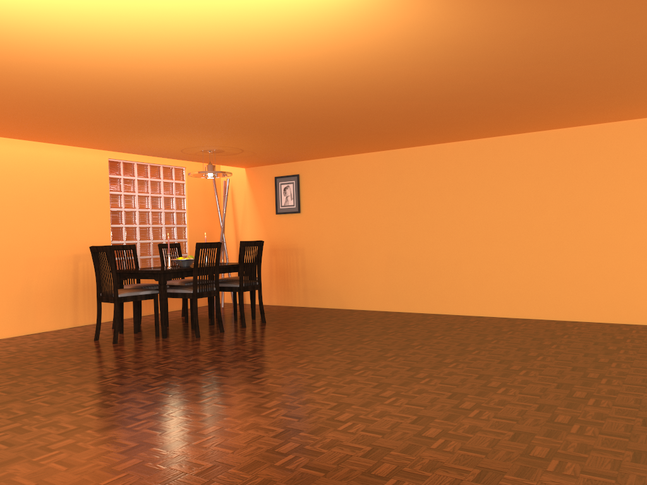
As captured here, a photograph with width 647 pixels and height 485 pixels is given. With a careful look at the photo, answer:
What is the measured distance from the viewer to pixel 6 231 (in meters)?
5.02

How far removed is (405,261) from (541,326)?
1.57 metres

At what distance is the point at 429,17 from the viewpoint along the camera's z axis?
234 cm

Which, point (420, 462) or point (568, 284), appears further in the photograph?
point (568, 284)

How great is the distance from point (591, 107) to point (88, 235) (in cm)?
473

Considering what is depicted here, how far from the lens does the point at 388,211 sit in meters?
5.95

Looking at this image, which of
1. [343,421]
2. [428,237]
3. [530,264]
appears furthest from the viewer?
[428,237]

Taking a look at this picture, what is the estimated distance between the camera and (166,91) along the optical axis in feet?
11.0

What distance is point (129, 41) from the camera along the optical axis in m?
2.51

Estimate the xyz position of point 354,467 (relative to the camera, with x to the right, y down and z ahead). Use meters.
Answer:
(0.11, 0.79, 1.96)

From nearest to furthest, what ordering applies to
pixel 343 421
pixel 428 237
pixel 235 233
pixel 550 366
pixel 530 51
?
pixel 343 421 < pixel 530 51 < pixel 550 366 < pixel 428 237 < pixel 235 233

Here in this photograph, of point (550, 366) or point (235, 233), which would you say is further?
point (235, 233)

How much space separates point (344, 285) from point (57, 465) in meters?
4.41

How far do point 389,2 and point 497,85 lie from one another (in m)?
1.52

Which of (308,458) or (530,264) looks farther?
(530,264)

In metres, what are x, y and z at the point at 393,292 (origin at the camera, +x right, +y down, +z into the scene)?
(0.75, 0.53, 5.95)

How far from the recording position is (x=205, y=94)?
345cm

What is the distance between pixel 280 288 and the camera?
22.3 feet

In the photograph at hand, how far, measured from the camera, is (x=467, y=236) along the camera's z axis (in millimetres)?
5485

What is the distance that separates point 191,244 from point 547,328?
4167 mm

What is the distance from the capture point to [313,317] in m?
5.67

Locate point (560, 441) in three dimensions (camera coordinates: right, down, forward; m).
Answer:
(0.91, 0.76, 2.15)

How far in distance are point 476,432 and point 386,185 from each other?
393 cm
